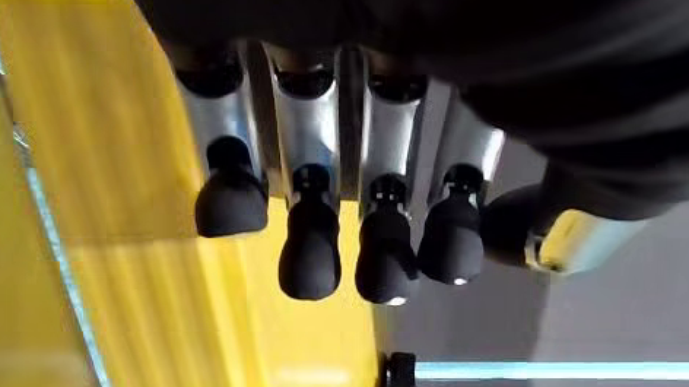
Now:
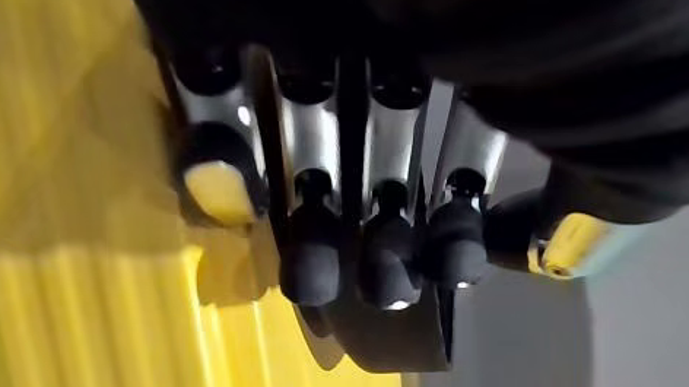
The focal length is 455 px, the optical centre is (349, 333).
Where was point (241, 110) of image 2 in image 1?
moved
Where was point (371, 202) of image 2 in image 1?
moved
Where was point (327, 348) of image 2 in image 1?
hidden
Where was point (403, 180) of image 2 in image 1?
on the gripper
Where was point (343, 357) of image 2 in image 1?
hidden
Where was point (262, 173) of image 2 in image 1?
on the gripper
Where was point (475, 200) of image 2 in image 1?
on the gripper
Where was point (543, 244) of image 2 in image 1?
on the gripper
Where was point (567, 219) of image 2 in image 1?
on the gripper
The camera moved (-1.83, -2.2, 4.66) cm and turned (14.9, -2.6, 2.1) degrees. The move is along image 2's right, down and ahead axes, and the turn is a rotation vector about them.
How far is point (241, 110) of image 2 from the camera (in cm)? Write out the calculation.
Same point in image 1: it moved, so can't triangulate
Estimated depth ≈ 7.8 cm
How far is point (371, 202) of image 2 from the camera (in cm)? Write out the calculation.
Same point in image 1: it moved, so can't triangulate
Estimated depth ≈ 9.9 cm
